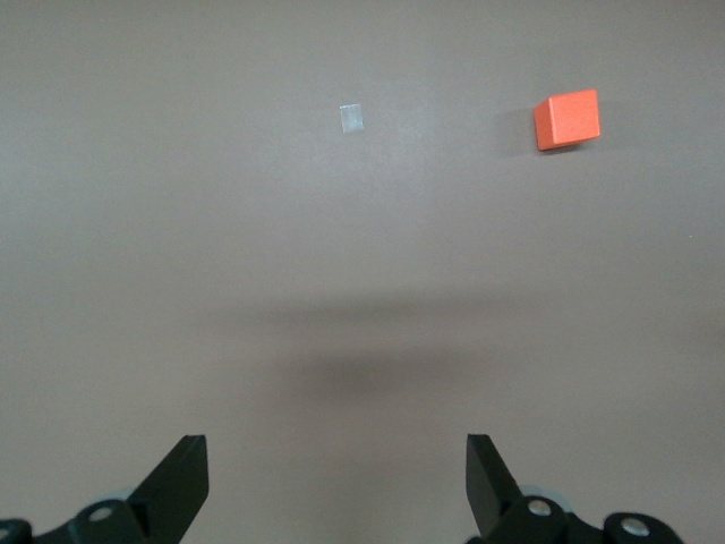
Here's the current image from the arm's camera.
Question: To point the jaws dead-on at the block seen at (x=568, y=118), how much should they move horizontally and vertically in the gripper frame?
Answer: 21.9cm right and 20.1cm up

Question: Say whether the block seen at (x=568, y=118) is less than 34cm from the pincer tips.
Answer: no

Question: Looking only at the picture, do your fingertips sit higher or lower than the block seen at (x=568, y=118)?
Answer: lower

